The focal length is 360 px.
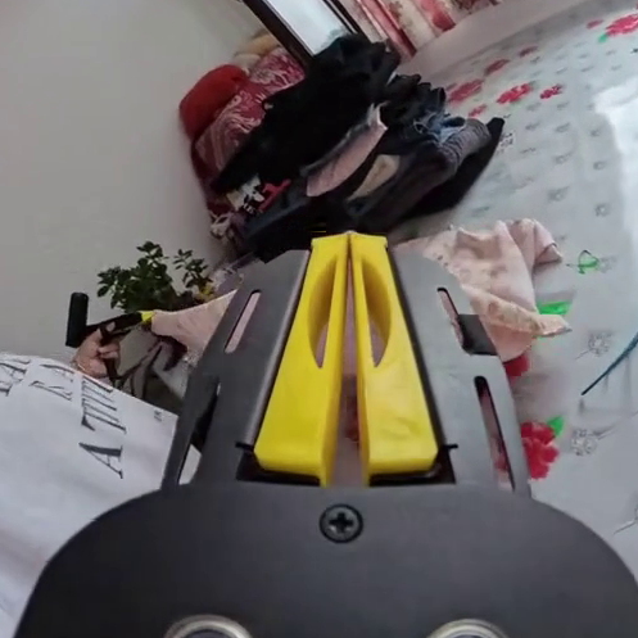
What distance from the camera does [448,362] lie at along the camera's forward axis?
0.076 meters

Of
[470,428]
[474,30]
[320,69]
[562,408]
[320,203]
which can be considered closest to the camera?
[470,428]

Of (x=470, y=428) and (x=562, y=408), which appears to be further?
(x=562, y=408)

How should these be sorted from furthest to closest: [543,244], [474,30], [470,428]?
1. [474,30]
2. [543,244]
3. [470,428]

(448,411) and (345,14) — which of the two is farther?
(345,14)

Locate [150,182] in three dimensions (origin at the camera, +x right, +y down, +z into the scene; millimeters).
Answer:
(-876, -666, 1640)

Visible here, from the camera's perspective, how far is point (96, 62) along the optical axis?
137.8 cm

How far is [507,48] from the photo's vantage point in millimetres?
1209

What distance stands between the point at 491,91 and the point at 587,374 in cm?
120.9

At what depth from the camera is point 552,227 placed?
1.875 feet

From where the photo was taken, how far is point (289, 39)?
57.68 inches

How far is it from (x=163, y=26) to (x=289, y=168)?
1676 mm

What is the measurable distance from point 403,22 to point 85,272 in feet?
6.620

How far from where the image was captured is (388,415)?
0.228 ft

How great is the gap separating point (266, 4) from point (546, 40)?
137.5cm

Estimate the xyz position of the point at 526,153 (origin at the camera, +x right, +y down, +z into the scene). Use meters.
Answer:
(0.531, -0.395, 0.749)

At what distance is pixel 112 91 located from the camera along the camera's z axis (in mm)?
1461

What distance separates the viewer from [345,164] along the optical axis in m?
0.827

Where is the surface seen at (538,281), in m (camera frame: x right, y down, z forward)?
(0.366, -0.048, 0.534)

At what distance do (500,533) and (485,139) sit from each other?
1.021 metres

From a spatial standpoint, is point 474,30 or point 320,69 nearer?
point 320,69

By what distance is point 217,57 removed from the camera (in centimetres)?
174.1

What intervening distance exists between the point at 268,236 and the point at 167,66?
142.2cm
